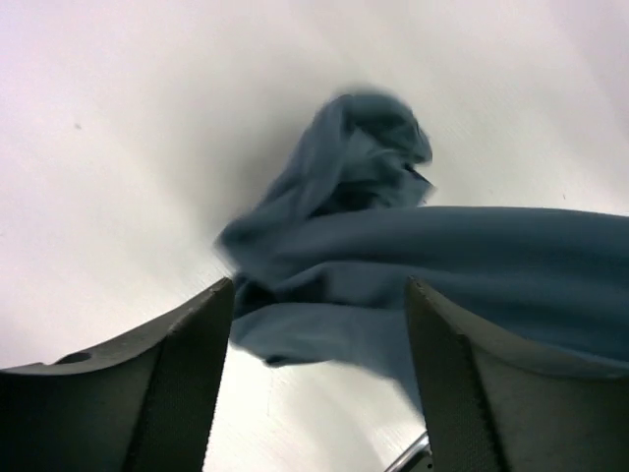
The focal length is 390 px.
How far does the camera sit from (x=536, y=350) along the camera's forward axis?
0.08 m

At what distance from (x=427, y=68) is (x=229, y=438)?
457mm

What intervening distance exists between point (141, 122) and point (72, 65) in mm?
79

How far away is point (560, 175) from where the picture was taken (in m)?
0.46

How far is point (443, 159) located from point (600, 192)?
216 mm

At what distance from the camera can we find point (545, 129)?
1.480ft

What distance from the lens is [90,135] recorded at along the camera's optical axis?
366mm

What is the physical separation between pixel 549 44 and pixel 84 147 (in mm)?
518

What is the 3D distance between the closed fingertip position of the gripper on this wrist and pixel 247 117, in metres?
0.29

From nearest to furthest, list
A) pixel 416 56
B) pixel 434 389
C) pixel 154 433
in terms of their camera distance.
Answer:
pixel 154 433 → pixel 434 389 → pixel 416 56

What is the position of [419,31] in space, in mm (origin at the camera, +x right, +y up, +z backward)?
(108, 223, -414)

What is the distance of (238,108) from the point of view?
1.271 ft

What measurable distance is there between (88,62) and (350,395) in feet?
1.43

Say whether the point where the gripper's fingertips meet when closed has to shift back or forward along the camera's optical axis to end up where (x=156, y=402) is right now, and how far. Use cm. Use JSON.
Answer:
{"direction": "back", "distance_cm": 7.0}

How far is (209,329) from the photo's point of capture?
0.12m

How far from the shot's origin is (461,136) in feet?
1.42

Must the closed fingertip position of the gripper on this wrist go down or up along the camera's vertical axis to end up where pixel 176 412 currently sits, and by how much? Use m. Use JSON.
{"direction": "down", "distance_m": 0.022}

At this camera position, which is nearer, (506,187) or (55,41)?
(55,41)

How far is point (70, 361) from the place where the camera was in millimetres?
72

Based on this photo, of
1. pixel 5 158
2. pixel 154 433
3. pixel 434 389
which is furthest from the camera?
pixel 5 158

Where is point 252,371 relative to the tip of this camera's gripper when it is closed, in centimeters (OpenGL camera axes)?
(-7.1, -12.5, -26.3)

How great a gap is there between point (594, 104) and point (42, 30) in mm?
598

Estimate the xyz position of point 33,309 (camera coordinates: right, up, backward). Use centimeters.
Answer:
(-27.8, -7.0, -37.0)

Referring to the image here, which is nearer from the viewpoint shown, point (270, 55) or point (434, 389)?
point (434, 389)

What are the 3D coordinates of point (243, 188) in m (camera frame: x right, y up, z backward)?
(-0.079, 0.051, -0.395)

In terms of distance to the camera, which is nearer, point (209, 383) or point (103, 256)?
point (209, 383)

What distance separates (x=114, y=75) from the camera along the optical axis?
0.36m
